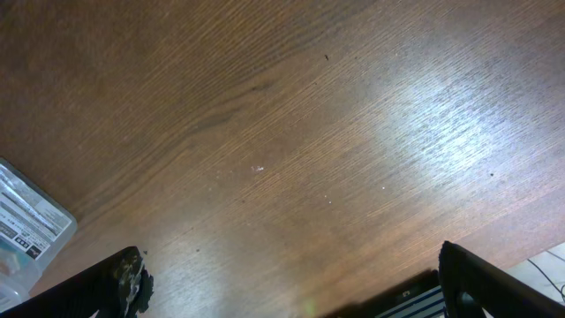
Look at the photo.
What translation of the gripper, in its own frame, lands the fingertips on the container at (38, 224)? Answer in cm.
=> left by 22.8 centimeters / down by 9.6 centimeters / forward by 14.3 centimeters
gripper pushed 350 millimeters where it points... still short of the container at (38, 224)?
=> no
